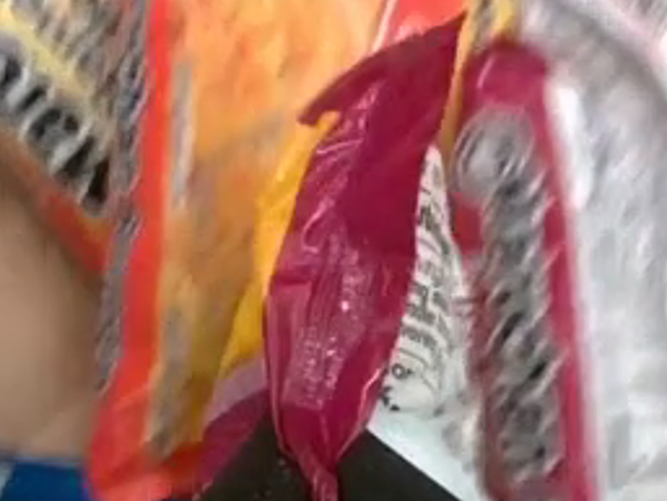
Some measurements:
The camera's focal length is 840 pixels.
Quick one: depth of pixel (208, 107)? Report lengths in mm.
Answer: approx. 154 millimetres
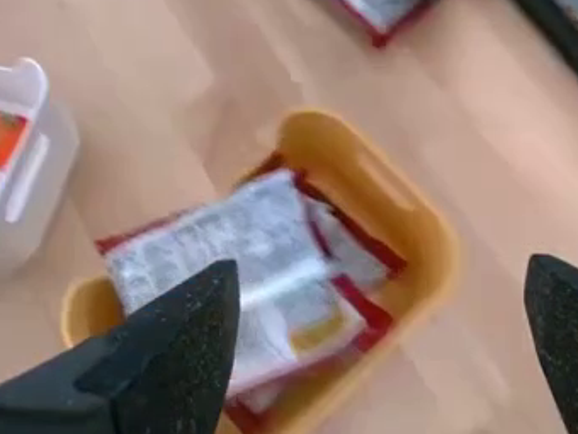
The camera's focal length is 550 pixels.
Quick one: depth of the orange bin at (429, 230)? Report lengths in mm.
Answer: approx. 330 millimetres
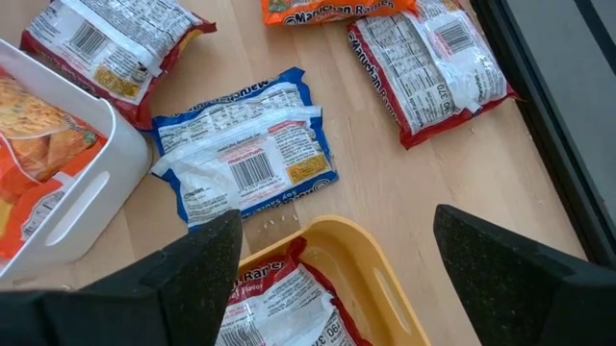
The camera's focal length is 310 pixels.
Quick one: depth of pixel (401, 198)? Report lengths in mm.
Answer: approx. 285 millimetres
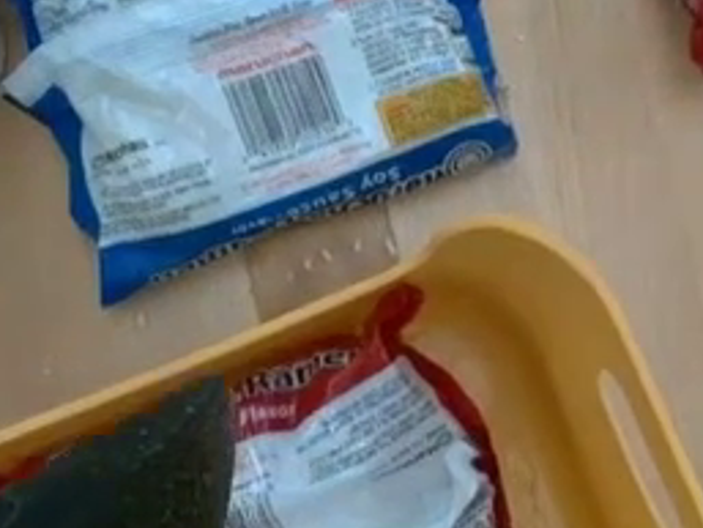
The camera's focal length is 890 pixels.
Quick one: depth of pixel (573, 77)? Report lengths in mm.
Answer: approx. 295 millimetres
